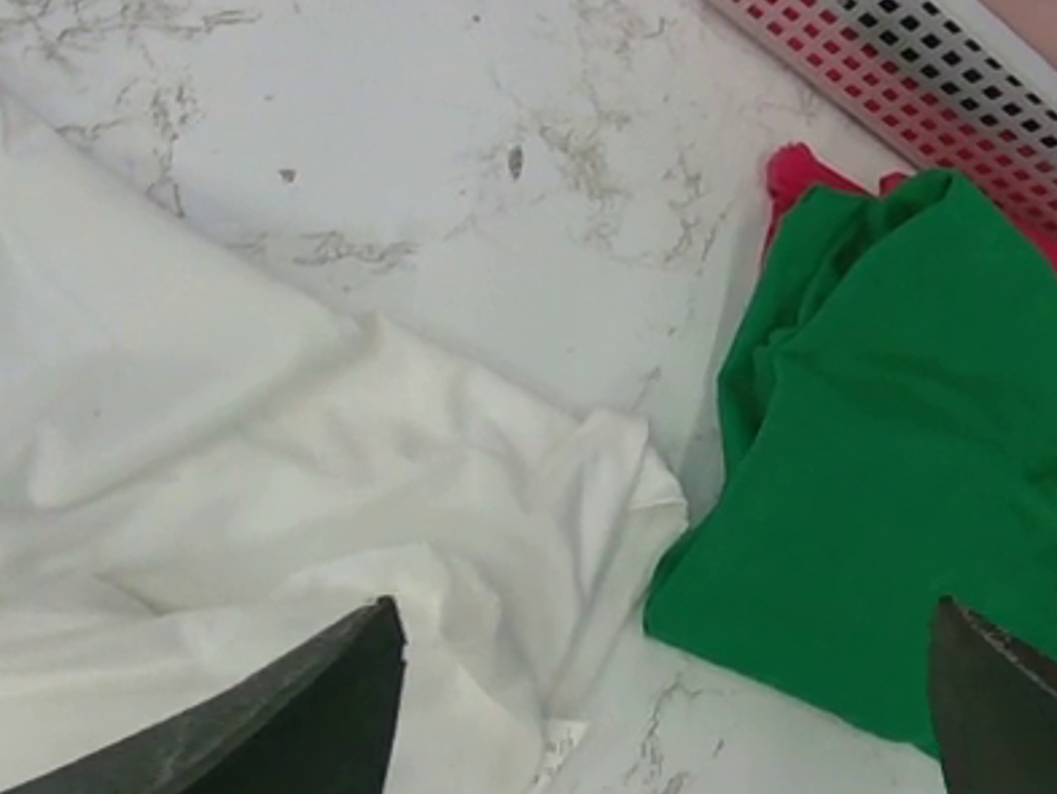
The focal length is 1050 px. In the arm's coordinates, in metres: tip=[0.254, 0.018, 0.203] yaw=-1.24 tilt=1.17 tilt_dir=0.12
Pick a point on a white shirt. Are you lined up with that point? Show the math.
White shirt: at (143, 434)
Where the gripper would land if lowered vertically: (384, 706)
Offset right in the image ≈ -0.074 m
Offset up in the image ≈ 0.073 m
Image right, in the arm's axes = (cos(yaw), sin(yaw)) = (cos(-1.24), sin(-1.24)) = (0.325, -0.946)
Image up, in the arm's axes = (-sin(yaw), cos(yaw)) = (0.946, 0.325)
Move = offset right × image right + offset up × image up = -0.074 × (0.325, -0.946) + 0.073 × (0.946, 0.325) = (0.045, 0.094) m
Target = tip + move = (0.254, 0.018) + (0.045, 0.094) = (0.299, 0.112) m
Length of the move = √(0.045² + 0.094²) = 0.104 m
Lined up (within 0.02 m)? 0.104 ≥ 0.02, so no
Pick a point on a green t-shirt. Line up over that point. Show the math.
Green t-shirt: at (950, 485)
Where the gripper would land if lowered vertically: (384, 706)
Offset right in the image ≈ 0.179 m
Offset up in the image ≈ 0.076 m
Image right, in the arm's axes = (cos(yaw), sin(yaw)) = (cos(-1.24), sin(-1.24)) = (0.325, -0.946)
Image up, in the arm's axes = (-sin(yaw), cos(yaw)) = (0.946, 0.325)
Move = offset right × image right + offset up × image up = 0.179 × (0.325, -0.946) + 0.076 × (0.946, 0.325) = (0.130, -0.145) m
Target = tip + move = (0.254, 0.018) + (0.130, -0.145) = (0.384, -0.127) m
Length of the move = √(0.130² + (-0.145)²) = 0.195 m
Lined up already (within 0.02 m)? 0.195 ≥ 0.02, so no
